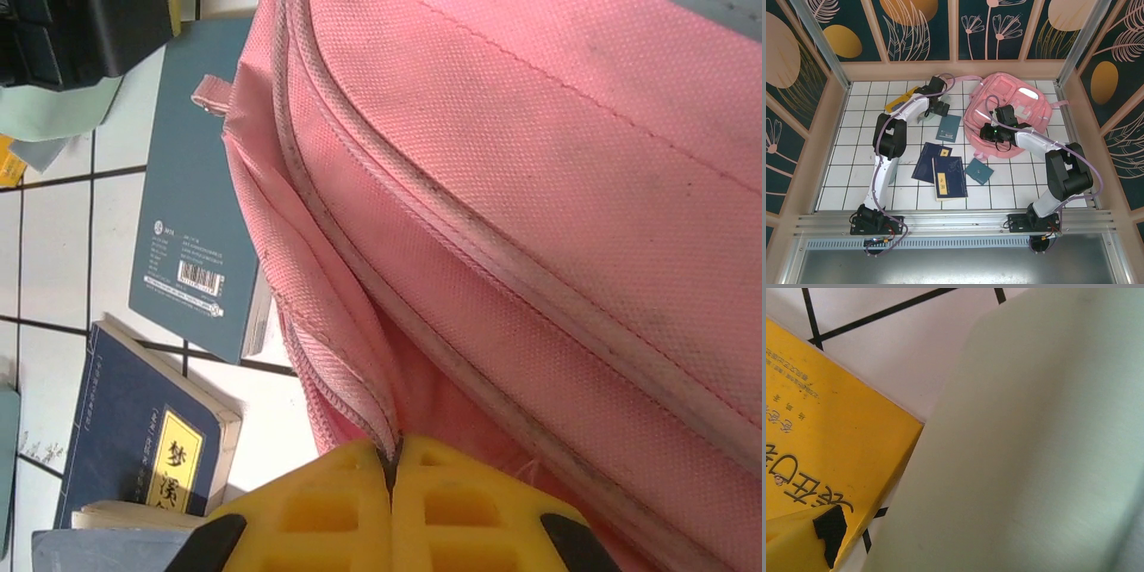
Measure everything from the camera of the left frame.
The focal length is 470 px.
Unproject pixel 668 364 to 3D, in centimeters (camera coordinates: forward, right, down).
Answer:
(9.9, 6.1, 1.6)

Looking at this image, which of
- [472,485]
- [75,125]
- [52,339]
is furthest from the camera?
[52,339]

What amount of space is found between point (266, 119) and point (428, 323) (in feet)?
0.247

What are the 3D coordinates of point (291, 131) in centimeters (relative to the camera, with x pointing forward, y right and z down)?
(13.5, -2.6, -4.6)

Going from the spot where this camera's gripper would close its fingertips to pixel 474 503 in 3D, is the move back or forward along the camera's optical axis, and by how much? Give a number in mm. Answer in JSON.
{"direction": "back", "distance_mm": 22}

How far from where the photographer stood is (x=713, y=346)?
3.83 inches

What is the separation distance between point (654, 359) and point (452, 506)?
2.32 inches

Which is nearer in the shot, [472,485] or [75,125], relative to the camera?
[472,485]

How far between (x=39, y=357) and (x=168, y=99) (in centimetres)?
22.2

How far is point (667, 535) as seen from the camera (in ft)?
0.348

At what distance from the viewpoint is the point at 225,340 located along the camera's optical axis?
0.210 meters

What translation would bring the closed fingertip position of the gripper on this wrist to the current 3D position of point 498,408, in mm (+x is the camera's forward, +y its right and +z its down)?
(26, 28, -5)

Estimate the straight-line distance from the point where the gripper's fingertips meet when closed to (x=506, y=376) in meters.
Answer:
0.040

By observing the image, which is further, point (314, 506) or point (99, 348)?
point (99, 348)

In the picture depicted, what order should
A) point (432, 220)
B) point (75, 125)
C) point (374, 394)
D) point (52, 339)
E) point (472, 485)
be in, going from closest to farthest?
point (472, 485)
point (374, 394)
point (432, 220)
point (75, 125)
point (52, 339)

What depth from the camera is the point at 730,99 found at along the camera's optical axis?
0.104m

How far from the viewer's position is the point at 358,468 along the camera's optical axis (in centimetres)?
7.8

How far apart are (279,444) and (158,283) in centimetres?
10.1

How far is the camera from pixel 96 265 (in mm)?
293

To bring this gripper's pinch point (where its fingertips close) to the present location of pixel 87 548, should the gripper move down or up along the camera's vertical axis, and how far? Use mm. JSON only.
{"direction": "down", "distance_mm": 85}

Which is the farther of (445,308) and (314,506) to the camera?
(445,308)

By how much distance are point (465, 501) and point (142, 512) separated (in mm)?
226

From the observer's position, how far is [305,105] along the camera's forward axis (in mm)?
131

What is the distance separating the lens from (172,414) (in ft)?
0.779

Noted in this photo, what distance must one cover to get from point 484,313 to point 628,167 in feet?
0.156

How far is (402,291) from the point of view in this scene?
4.93 inches

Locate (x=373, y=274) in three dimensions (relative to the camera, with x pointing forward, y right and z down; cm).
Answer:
(12.7, -0.2, -0.4)
